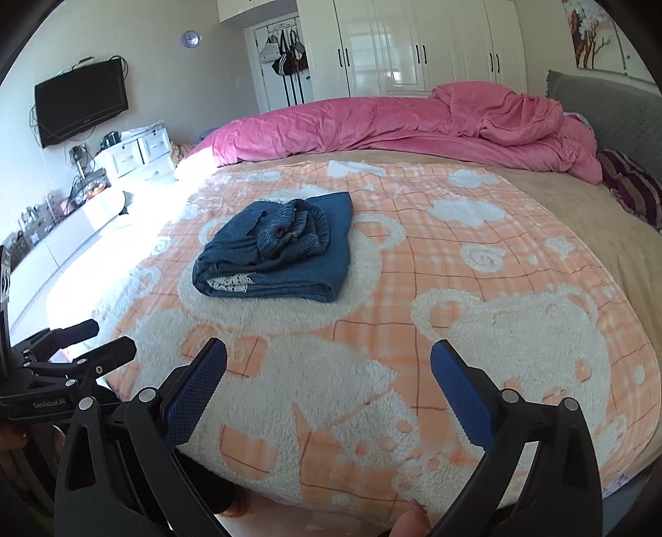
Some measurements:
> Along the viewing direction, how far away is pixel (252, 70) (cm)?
Roughly 257.8 cm.
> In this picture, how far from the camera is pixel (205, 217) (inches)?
Roughly 20.0 in.
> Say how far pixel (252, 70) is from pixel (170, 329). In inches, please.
Roughly 149.2 in.
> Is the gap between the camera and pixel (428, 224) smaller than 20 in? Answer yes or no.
Yes.
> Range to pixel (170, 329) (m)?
Roughly 0.264 m.
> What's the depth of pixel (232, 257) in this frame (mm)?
Roughly 279 mm.
